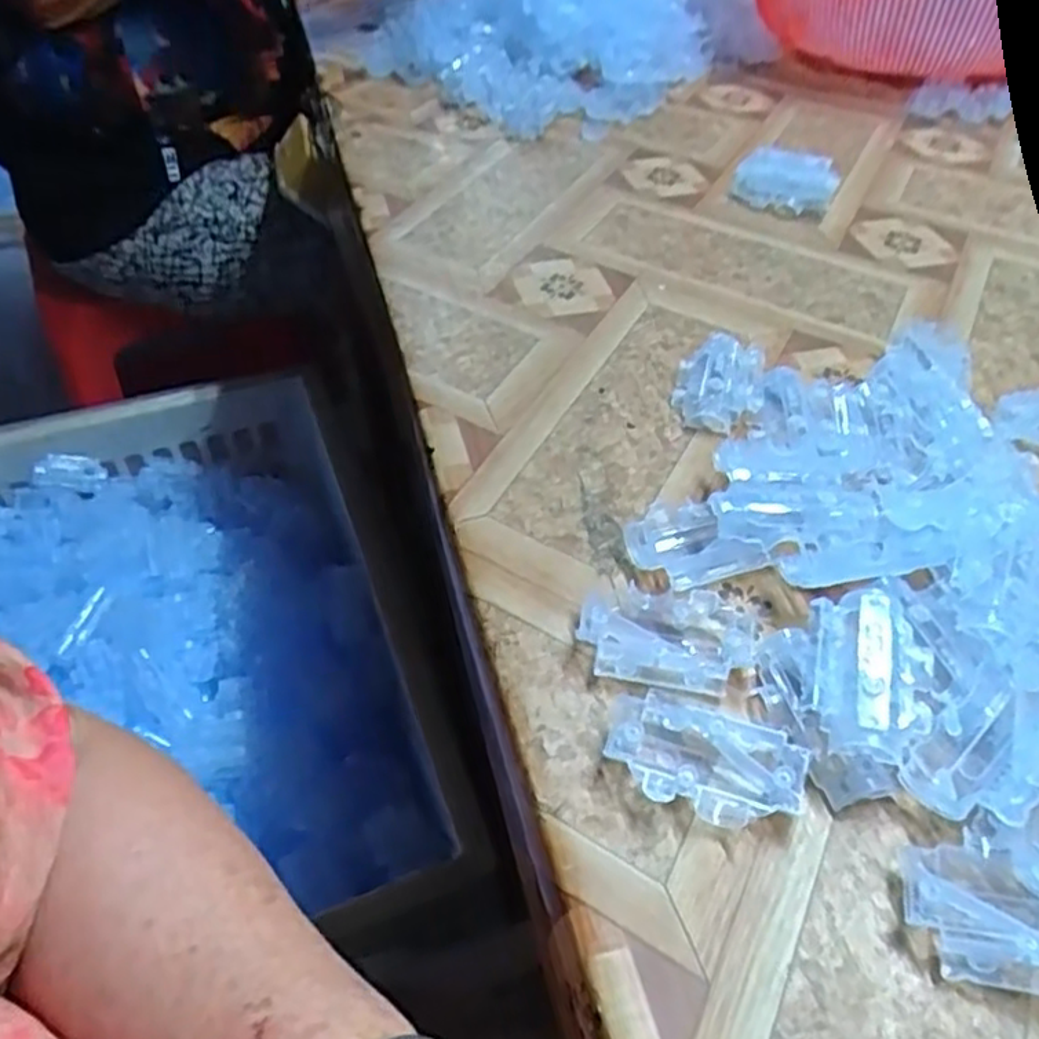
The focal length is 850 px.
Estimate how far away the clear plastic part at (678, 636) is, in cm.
34.0
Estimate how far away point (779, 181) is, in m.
0.577
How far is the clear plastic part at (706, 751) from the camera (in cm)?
30.1
